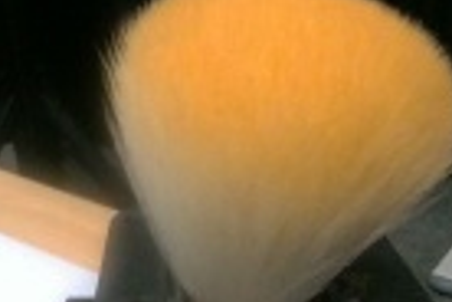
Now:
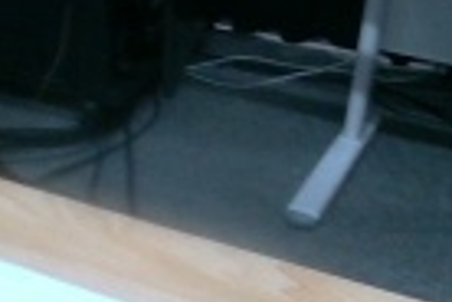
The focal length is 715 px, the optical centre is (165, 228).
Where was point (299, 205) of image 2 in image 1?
[445, 270]
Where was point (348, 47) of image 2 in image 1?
out of view
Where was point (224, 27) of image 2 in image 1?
hidden
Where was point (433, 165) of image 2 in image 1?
out of view
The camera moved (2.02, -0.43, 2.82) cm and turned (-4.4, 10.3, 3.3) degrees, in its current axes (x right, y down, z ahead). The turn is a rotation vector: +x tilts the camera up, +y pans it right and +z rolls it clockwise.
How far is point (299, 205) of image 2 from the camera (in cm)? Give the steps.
Match in image 1: (445, 270)
Lens distortion: small
Without the rotation = (445, 270) rotated by (4.4, -10.3, -3.3) degrees = (305, 202)
Shift in x = 305 - 299 = 6 px, too small to triangulate
Depth by eye ~ 152.5 cm
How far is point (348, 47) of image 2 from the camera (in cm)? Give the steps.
Match in image 1: out of view, so can't triangulate
Depth by eye ~ 221.4 cm
